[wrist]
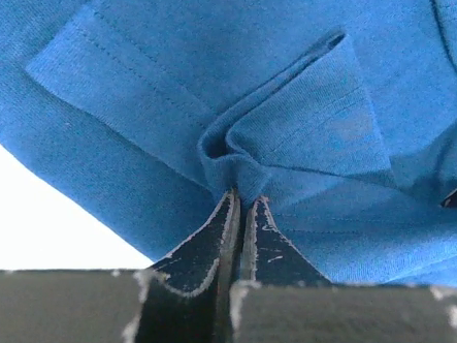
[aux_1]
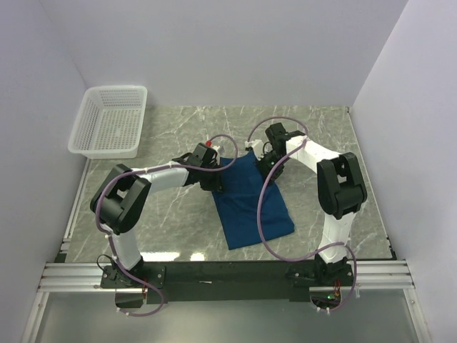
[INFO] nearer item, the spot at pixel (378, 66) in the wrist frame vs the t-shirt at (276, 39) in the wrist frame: The t-shirt at (276, 39) in the wrist frame
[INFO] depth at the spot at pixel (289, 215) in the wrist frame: 16.5 centimetres
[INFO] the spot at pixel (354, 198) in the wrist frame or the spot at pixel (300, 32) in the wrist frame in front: The spot at pixel (300, 32) in the wrist frame
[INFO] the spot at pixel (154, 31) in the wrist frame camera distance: 12.3 centimetres
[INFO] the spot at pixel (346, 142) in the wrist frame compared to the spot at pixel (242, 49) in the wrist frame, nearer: The spot at pixel (242, 49) in the wrist frame
